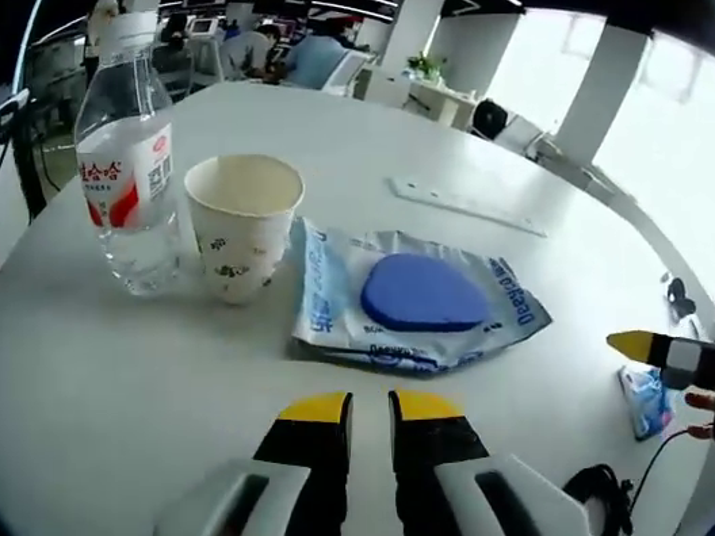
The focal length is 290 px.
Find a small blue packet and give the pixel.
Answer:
(646,399)

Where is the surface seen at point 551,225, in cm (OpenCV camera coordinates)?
(38.8, -8.7, 47.5)

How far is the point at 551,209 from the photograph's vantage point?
1.841 feet

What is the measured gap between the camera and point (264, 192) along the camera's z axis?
0.176 m

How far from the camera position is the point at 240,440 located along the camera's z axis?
123 mm

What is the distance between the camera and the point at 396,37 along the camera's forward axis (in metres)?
3.831

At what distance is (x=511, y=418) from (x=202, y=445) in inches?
7.99

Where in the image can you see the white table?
[106, 385]

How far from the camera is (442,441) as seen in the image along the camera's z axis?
7.2 cm

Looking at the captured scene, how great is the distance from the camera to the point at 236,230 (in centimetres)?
13.4

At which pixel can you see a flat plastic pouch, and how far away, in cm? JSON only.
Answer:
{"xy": [497, 294], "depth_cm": 24.6}

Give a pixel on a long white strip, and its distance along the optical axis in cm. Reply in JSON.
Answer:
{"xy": [469, 205], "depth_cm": 40.0}

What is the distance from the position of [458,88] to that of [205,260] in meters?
5.381

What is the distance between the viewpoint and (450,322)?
20.6 cm

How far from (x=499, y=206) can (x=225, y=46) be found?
82.50 inches

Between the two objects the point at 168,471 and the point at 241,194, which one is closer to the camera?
the point at 168,471

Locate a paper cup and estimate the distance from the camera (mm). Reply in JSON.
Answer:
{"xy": [243, 225], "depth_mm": 132}

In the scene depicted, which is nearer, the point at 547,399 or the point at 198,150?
the point at 547,399

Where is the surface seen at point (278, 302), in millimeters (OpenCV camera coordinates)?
(-55, 24, 194)

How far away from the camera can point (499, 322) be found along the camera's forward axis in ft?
0.727

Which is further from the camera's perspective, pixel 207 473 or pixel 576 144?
pixel 576 144

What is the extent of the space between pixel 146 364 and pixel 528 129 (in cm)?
265.9

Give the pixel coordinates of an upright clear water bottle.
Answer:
[127, 168]
